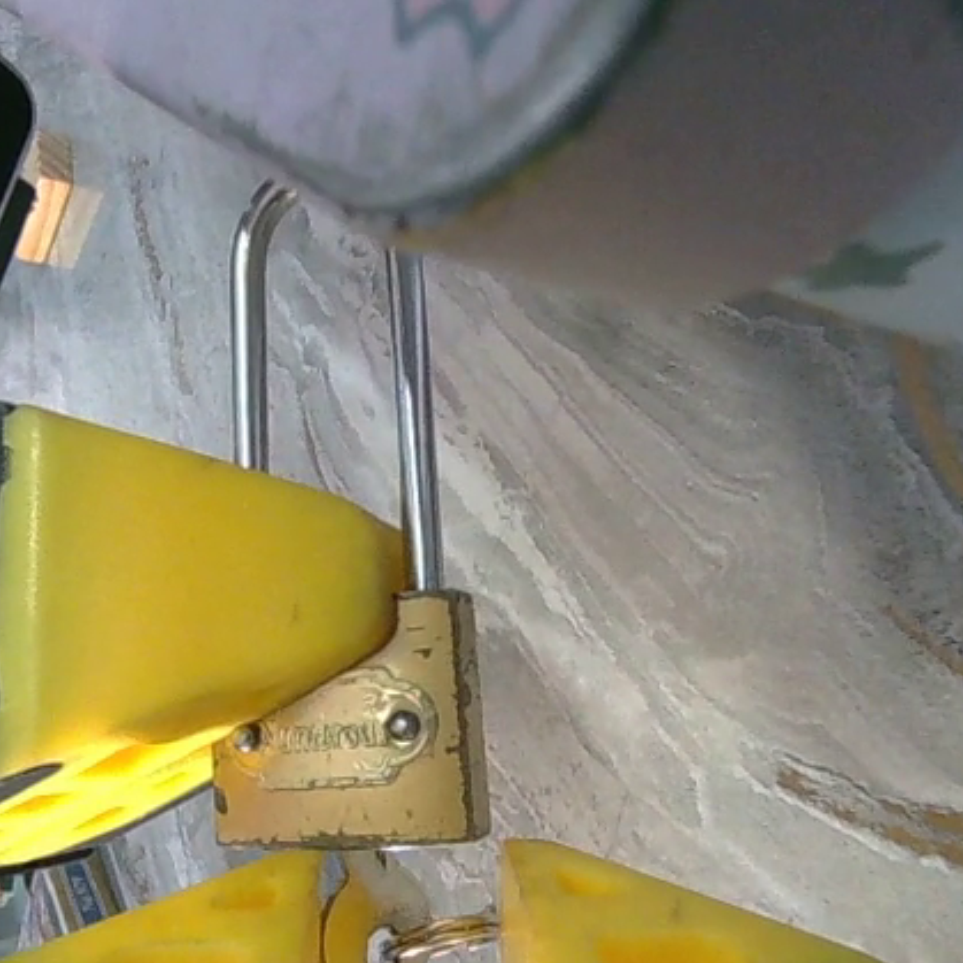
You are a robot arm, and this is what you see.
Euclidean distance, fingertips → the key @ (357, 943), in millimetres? About 9 millimetres from the key @ (357, 943).
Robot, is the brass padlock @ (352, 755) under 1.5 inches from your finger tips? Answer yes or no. Yes
